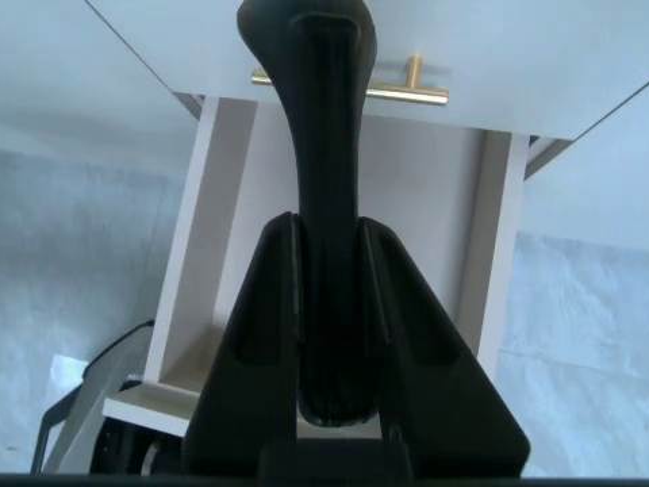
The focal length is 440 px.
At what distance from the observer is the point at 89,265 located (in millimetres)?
1056

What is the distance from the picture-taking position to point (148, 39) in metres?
0.34

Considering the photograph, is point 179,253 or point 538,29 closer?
point 538,29

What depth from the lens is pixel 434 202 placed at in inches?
25.45

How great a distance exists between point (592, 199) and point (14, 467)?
1355mm

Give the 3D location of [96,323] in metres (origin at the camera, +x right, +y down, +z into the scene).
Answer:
(-0.557, 0.197, 1.041)

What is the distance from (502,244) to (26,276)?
3.668 feet

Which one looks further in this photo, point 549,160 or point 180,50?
point 549,160

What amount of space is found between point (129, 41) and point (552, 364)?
95.2 cm

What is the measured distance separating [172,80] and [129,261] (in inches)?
29.17

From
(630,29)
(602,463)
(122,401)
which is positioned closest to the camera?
(630,29)

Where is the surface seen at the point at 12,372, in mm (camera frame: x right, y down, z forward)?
(-789, 328, 1061)

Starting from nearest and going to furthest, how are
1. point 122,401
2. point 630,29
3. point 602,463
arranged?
point 630,29 → point 122,401 → point 602,463

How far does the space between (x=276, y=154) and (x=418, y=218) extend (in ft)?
0.74

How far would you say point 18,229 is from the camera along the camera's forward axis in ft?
3.56

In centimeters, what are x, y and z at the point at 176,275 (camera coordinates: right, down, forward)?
(-16.9, 3.6, 49.3)

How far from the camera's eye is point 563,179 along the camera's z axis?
0.55 meters

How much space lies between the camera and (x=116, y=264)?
1.05 m

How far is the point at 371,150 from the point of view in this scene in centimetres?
65.7

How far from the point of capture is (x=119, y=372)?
744 millimetres

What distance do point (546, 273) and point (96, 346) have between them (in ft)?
3.42

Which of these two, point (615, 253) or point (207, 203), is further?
point (615, 253)

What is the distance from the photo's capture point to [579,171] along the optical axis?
50.5 centimetres
